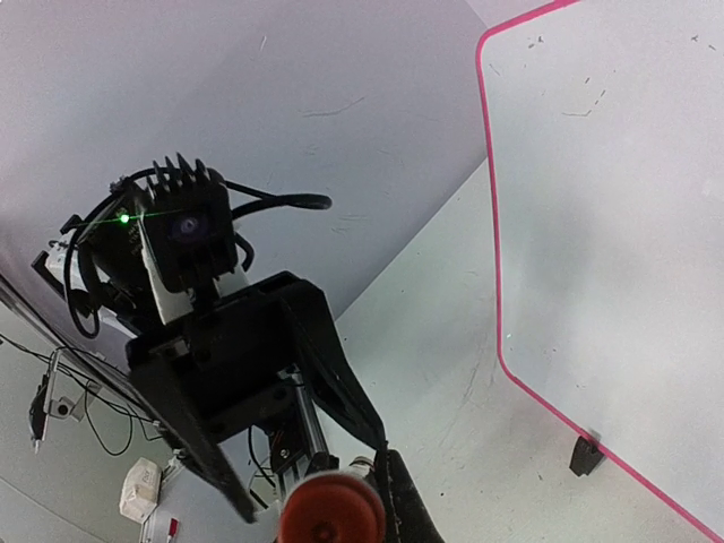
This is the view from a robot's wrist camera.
[request] i need the depth for point column 446, row 148
A) 73.9 cm
B) 49.6 cm
C) 110.2 cm
[reply] A)
[request] So how far is point column 570, row 65 from point column 386, row 276?
A) 235.1 cm
B) 483.0 cm
C) 55.7 cm
D) 114.5 cm
[reply] C)
[request] Depth of point column 593, row 137 from the viewer?
A) 18.5 cm
B) 8.7 cm
[reply] A)
[request] Given point column 217, row 355 and point column 190, row 33, return the one closer to the camera.
A) point column 217, row 355
B) point column 190, row 33
[reply] A)
[request] Please identify which of point column 570, row 65 and point column 386, row 276 is nearest the camera.
A) point column 570, row 65
B) point column 386, row 276
[reply] A)
